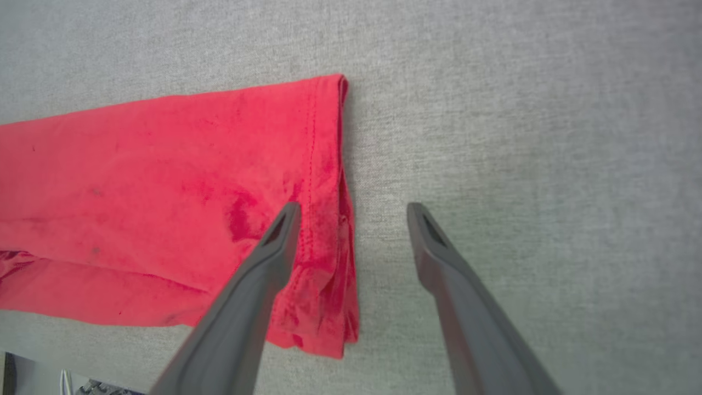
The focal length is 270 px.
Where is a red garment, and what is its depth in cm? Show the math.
Location: (149, 184)
Edge pixels: (168, 96), (180, 323)
Size in the image = √((180 − 168)² + (323 − 96)²) = 227 px
True size ≈ 13.6 cm
Depth = focal length × true size / size in the image = 270 × 13.6 / 227 = 16.2 cm
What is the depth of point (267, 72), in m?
0.146
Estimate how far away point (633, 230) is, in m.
0.105
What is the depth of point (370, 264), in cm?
12.9
